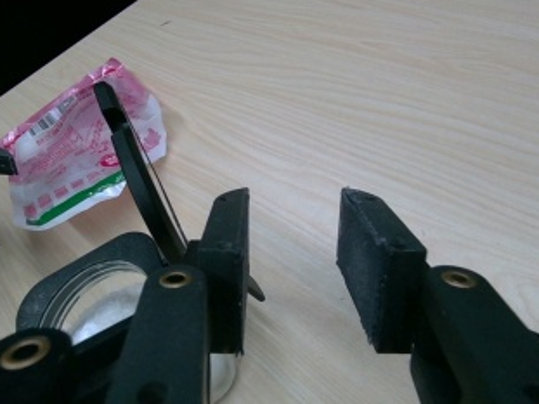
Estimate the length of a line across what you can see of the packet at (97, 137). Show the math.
Real span ≈ 15.3 cm
Edges: (12, 202), (153, 97)
Apparent span = √((153 − 12)² + (202 − 97)²) = 176 px
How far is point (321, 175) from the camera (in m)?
0.286
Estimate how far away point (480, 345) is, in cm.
5.3
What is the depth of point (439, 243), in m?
0.234
